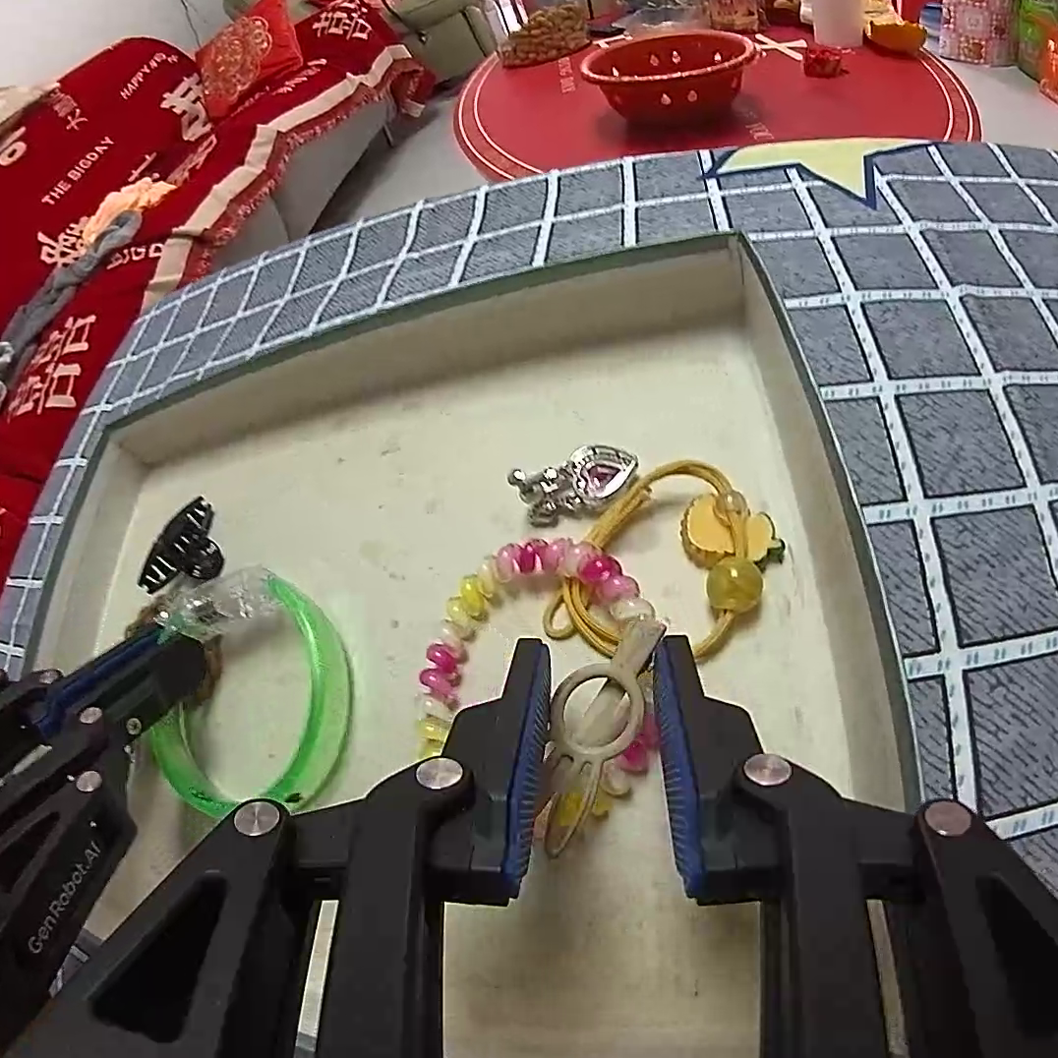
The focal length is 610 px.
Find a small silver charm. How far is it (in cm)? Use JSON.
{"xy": [600, 471], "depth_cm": 16.4}
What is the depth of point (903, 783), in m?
0.090
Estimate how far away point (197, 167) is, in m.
0.998
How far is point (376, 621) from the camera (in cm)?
16.3
